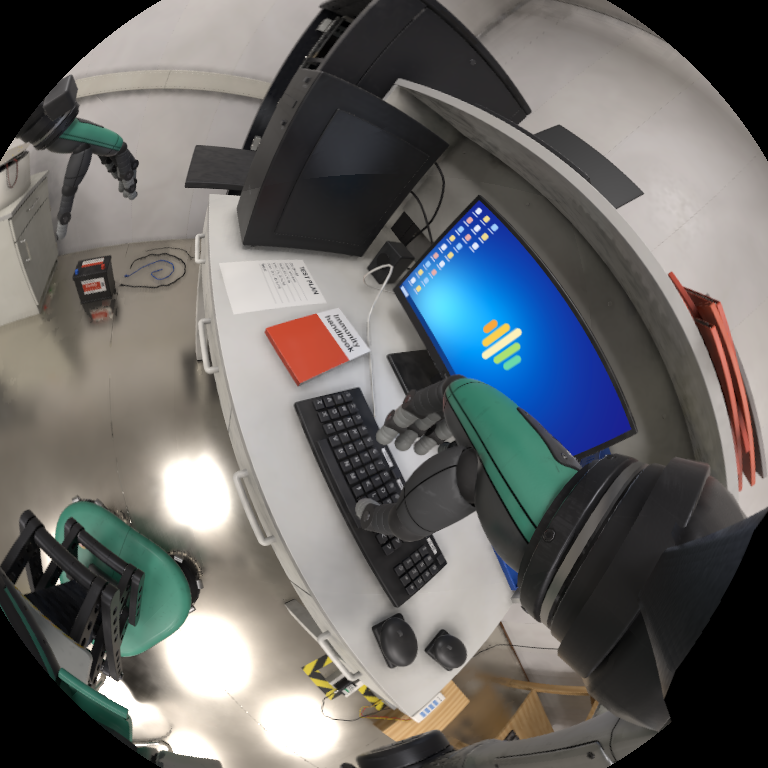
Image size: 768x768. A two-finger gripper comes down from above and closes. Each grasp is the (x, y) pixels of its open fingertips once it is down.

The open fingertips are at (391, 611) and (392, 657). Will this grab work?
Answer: No

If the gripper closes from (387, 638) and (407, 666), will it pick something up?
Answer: No

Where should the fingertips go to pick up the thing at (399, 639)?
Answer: [[371, 652], [412, 625]]

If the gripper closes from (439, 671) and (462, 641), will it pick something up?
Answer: Yes

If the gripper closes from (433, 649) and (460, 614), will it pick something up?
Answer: No

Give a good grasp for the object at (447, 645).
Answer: [[430, 667], [455, 631]]

